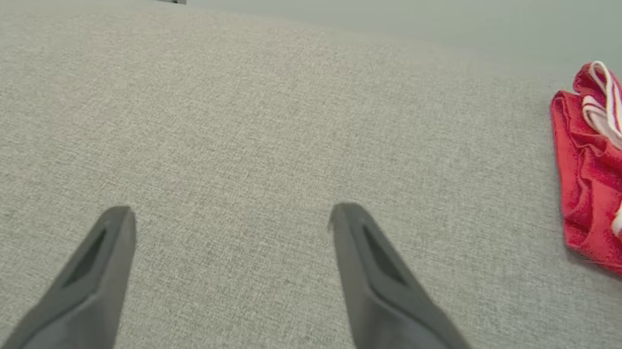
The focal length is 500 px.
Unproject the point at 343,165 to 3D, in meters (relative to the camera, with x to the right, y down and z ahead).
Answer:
(0.017, -0.005, 0.270)

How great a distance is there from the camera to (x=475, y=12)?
0.706 metres

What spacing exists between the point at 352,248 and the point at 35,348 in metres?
0.057

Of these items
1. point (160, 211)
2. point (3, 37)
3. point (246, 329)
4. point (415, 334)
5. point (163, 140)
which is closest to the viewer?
point (415, 334)

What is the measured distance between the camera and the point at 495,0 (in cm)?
69.1

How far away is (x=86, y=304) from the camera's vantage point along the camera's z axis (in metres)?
0.074

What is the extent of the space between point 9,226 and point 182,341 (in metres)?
0.104

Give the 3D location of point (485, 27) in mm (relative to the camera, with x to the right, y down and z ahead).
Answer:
(227, -194, 713)

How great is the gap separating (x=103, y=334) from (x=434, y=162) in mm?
229

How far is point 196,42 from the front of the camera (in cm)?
38.2

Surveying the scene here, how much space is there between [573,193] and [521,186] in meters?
0.023

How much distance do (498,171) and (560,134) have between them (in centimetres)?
6.0

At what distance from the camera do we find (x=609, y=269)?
0.239 metres

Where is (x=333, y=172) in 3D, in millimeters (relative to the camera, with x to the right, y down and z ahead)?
(11, -1, 264)

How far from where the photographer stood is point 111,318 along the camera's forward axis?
0.262 feet

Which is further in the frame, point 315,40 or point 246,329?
point 315,40

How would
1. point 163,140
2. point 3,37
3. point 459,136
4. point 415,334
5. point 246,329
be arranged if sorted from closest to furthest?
1. point 415,334
2. point 246,329
3. point 163,140
4. point 459,136
5. point 3,37

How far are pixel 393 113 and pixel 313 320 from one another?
15.9 cm

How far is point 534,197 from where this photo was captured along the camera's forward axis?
0.893 ft

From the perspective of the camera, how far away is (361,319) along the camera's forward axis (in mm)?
88

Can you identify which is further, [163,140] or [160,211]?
[163,140]

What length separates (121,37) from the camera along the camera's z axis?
14.76 inches

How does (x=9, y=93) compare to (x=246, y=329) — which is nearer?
(x=246, y=329)
